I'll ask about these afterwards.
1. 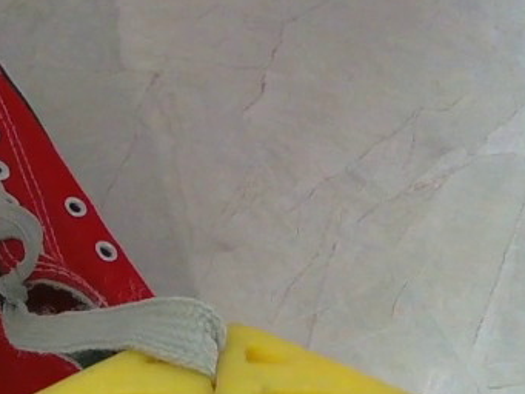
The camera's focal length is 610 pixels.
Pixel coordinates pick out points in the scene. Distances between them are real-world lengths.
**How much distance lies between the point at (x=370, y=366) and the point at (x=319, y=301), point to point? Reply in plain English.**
Around 3.3 cm.

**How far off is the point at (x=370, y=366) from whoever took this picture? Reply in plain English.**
Looks like 25.9 cm.

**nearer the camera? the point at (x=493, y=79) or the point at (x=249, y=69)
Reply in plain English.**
The closer one is the point at (x=249, y=69).

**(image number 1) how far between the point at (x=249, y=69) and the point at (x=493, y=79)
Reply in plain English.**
Best guess: 15.0 cm.

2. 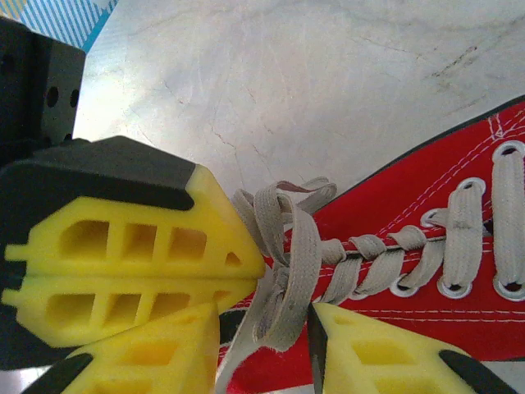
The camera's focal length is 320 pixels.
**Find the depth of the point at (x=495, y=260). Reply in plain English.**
Looks like 9.8 cm.

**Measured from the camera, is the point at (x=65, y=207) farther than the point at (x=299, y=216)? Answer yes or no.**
No

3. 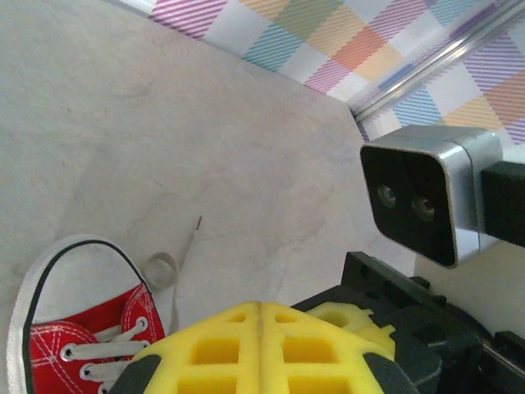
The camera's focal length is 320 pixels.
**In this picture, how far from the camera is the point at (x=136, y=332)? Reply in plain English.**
21.3 cm, roughly.

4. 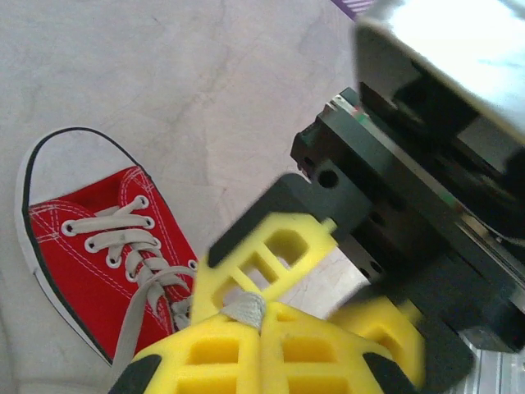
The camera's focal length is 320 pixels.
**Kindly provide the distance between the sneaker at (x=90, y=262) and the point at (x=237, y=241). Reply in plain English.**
Estimated: 13.6 cm.

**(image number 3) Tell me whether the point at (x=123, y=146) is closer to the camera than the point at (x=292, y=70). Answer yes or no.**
Yes

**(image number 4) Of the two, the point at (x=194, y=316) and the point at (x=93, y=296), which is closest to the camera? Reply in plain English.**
I'd say the point at (x=194, y=316).

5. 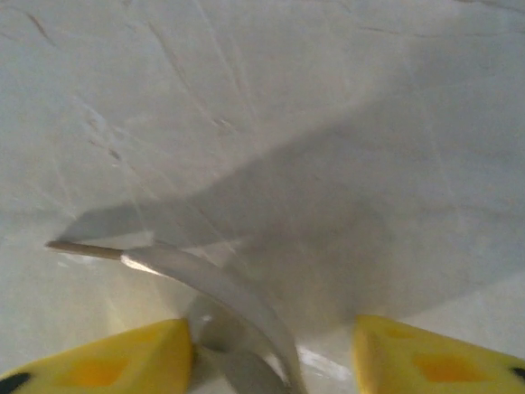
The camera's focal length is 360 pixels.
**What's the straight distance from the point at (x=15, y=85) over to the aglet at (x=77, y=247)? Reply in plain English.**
It comes to 3.7 cm.

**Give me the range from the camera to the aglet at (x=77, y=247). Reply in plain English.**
About 8.3 cm from the camera.

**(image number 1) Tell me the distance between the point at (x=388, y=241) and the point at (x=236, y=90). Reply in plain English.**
I'd say 10.1 cm.

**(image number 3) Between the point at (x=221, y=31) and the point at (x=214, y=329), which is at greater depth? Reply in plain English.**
The point at (x=221, y=31) lies farther out.

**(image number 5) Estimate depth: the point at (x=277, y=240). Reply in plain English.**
The camera is 8.6 cm from the point at (x=277, y=240).

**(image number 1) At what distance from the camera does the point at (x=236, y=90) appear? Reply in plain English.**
Depth: 29.5 cm.

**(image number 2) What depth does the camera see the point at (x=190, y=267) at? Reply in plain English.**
Roughly 8.7 cm.

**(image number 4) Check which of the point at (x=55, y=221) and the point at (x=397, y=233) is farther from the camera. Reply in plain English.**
The point at (x=55, y=221) is the farther one.

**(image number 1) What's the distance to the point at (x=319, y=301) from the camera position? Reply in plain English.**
It's roughly 26.4 cm from the lens.

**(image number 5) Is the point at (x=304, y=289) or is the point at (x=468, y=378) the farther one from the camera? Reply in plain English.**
The point at (x=304, y=289), by depth.

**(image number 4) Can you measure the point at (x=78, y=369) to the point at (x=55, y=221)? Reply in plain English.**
I'd say 9.1 cm.

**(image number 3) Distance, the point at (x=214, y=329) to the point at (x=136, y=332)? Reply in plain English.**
Around 16.7 cm, point to point.

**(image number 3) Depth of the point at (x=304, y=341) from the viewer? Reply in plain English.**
I'd say 7.1 cm.

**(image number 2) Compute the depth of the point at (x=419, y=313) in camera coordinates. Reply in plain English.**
Roughly 11.0 cm.

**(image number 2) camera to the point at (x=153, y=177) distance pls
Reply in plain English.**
8.0 cm.

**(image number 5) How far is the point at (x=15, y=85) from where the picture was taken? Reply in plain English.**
7.2 cm.

